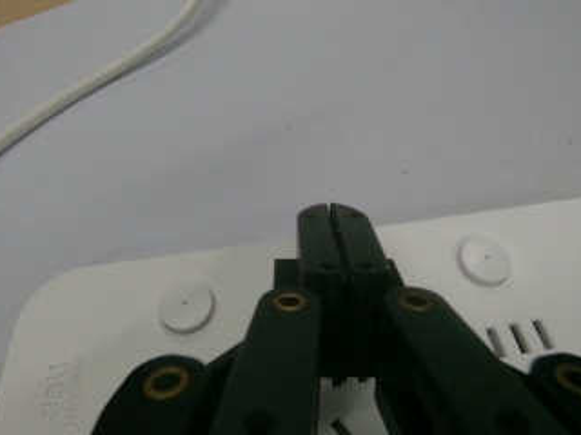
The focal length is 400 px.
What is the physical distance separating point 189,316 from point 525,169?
15.1 centimetres

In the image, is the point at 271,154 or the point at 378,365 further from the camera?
the point at 271,154

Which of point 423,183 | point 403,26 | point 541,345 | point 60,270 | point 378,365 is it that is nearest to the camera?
point 378,365

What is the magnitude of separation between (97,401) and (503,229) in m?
0.119

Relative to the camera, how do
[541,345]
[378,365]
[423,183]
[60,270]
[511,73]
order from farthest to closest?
[511,73] → [423,183] → [60,270] → [541,345] → [378,365]

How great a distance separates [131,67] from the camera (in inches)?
8.28

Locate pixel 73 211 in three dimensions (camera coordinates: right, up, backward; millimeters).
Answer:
(-89, 3, -160)

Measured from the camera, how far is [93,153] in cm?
17.7

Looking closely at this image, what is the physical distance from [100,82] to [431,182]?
6.65 inches

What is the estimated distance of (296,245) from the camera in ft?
0.318

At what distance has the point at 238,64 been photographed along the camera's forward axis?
21.1cm

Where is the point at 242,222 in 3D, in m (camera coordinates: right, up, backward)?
(-0.019, -0.002, -0.156)

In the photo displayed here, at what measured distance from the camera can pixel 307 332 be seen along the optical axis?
0.064 metres

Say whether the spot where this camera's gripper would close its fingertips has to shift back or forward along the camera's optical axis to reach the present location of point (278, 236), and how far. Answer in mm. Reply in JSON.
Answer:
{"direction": "forward", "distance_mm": 39}

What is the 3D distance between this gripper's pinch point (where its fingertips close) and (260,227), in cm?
4.6

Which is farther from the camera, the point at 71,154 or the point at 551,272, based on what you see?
the point at 71,154

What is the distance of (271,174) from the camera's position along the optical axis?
0.169 meters

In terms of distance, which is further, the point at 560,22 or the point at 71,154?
the point at 560,22

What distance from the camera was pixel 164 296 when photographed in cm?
10.5

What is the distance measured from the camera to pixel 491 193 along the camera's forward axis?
16.3 centimetres

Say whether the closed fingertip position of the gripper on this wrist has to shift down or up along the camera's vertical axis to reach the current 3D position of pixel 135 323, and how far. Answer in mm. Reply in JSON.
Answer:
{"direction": "down", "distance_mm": 20}

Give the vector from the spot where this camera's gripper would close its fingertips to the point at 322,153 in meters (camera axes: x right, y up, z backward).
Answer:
(0.005, 0.036, -0.062)

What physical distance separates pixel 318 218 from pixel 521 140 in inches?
5.18

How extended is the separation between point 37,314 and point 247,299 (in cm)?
5.6

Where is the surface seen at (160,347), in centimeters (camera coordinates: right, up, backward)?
(-3.3, -3.3, -9.9)

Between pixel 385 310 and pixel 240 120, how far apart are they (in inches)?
5.46

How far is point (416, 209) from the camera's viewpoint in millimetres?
159
